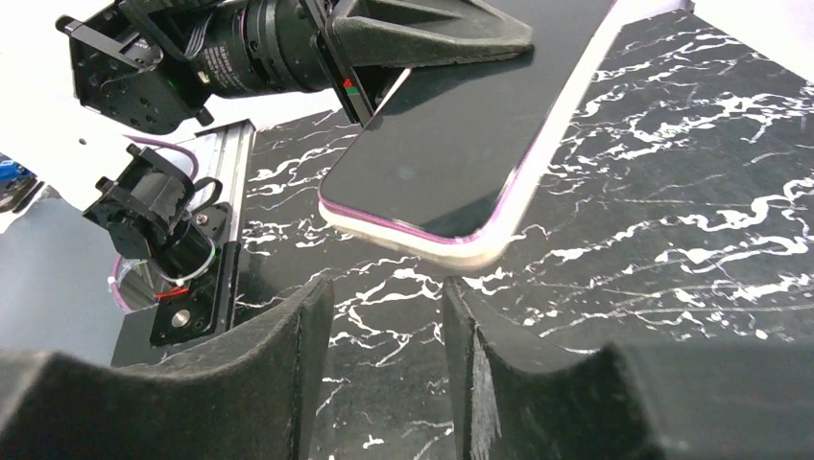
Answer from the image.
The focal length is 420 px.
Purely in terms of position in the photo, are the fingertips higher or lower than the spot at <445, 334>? higher
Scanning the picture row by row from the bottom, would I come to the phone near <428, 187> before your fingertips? no
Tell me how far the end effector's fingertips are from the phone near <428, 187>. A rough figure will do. 4 cm
